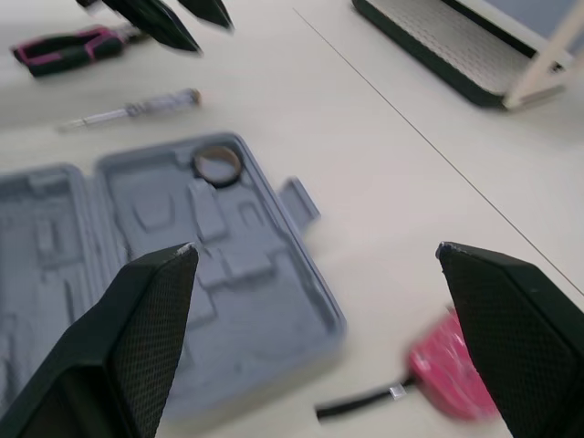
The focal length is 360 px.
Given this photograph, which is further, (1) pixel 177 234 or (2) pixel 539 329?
(1) pixel 177 234

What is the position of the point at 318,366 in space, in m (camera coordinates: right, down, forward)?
(0.015, 0.091, 0.222)

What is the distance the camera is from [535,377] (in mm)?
64

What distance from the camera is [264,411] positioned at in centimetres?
20.3

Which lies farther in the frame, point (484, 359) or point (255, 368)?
point (255, 368)

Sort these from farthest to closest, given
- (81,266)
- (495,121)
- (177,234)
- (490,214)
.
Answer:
(495,121) → (490,214) → (177,234) → (81,266)

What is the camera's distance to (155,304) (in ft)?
0.234

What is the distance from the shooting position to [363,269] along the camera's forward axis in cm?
27.0

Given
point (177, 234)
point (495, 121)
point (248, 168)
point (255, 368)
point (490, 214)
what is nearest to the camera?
point (255, 368)

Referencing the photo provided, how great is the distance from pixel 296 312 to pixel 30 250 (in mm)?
181

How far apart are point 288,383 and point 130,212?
16.5cm

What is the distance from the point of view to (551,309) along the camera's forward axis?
63 millimetres

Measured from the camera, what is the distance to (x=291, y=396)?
0.688ft

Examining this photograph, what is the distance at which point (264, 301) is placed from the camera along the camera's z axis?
23.7 centimetres

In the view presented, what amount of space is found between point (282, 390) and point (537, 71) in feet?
1.587

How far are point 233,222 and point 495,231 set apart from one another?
9.09 inches

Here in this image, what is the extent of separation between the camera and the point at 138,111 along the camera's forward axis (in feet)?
1.113

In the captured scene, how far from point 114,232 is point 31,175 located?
0.081 m

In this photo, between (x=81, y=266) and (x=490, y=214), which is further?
(x=490, y=214)

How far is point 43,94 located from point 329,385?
0.368 m

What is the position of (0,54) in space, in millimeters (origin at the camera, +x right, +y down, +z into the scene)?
(-307, -175, 369)

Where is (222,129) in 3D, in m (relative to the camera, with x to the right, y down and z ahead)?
(-0.070, -0.089, 0.345)

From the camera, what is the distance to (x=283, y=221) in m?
0.260
